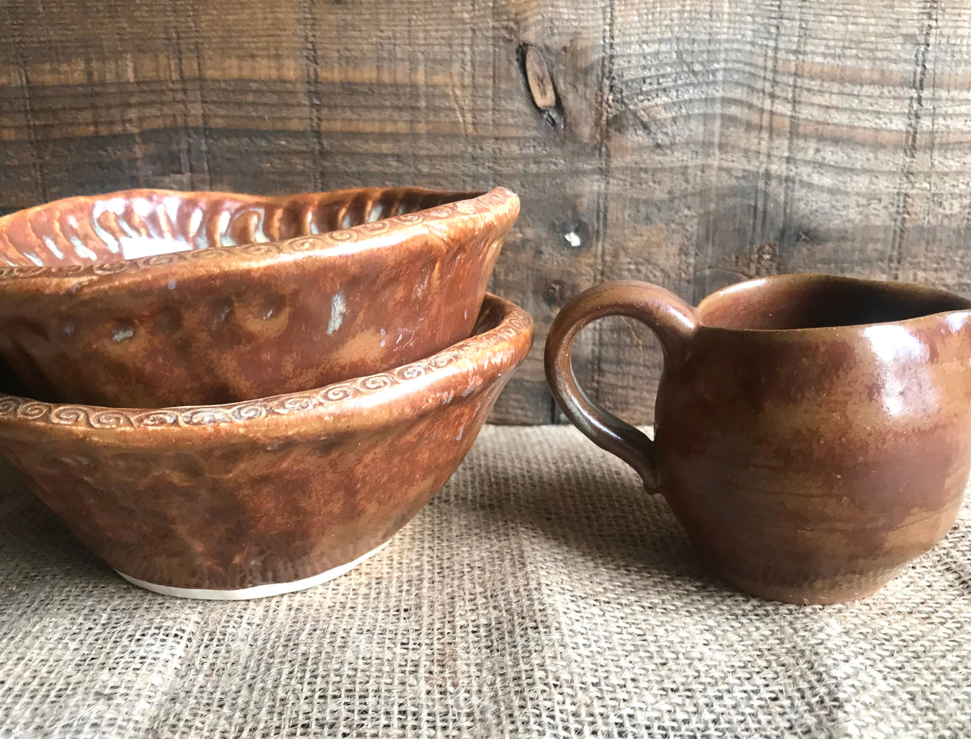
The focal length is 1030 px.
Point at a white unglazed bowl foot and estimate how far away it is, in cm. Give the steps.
Position in the image: (255, 588)
Opposite edges: (125, 579), (386, 546)
Size in pixels = √((386 - 125)² + (579 - 546)²) = 263 px
Physical size ≈ 7.1 cm
Depth = focal length · physical size / size in pixels = 1030 · 7.1 / 263 = 27.8 cm
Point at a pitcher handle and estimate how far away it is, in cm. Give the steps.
Position in the image: (565, 382)
Opposite edges: (602, 447), (629, 280)
Size in pixels = √((629 - 602)² + (447 - 280)²) = 169 px
Physical size ≈ 4.6 cm
Depth = focal length · physical size / size in pixels = 1030 · 4.6 / 169 = 28.0 cm
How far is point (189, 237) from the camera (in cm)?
35.0
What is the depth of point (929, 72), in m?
0.352
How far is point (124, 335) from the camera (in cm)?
23.9
